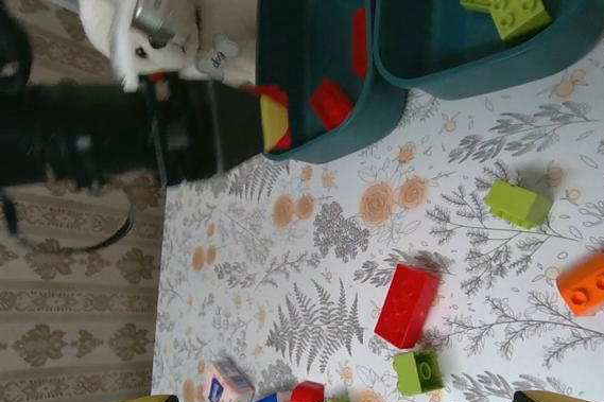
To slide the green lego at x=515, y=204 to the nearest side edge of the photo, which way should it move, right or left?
right
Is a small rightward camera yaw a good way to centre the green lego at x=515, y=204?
yes
